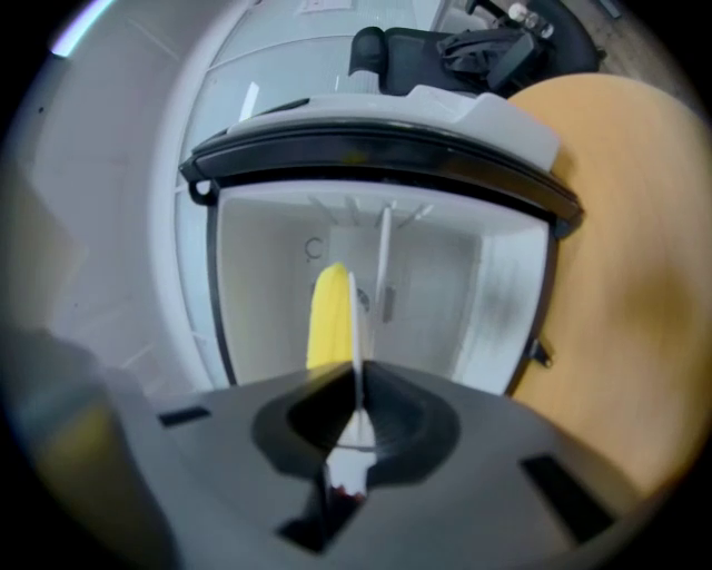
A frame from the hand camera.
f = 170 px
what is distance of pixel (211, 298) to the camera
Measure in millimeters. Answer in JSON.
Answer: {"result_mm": 171}
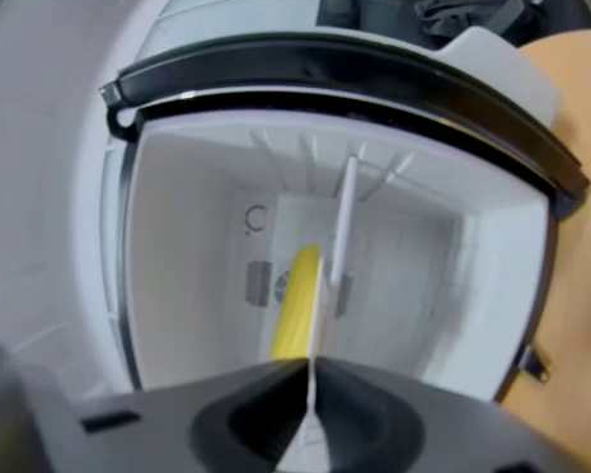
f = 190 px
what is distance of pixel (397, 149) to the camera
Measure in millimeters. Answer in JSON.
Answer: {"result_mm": 132}
